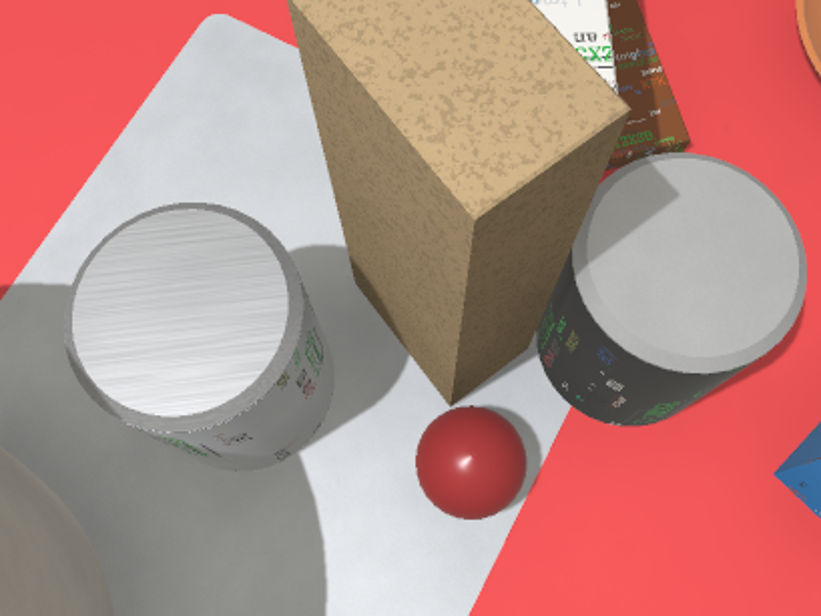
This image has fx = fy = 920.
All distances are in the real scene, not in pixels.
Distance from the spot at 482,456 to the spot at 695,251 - 10.8 centimetres
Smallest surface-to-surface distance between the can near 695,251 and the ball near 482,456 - 2.7 centimetres
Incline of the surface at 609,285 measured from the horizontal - 1 deg
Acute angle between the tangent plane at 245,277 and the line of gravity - 90 deg
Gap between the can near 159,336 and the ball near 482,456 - 4.0 centimetres
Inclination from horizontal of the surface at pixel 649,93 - 0 deg
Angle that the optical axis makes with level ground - 74 deg
